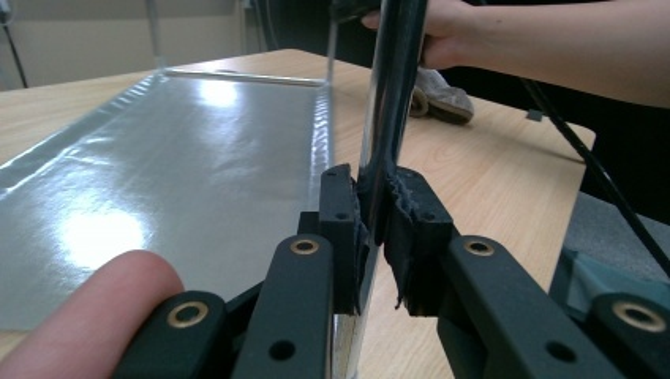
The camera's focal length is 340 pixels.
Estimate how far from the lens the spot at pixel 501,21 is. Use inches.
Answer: 14.3 inches
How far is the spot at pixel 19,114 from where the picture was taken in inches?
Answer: 14.8 inches
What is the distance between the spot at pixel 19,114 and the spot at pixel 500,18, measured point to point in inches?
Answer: 21.0 inches
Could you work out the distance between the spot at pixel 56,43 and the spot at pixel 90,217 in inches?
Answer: 57.7 inches
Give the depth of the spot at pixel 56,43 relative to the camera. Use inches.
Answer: 50.3 inches
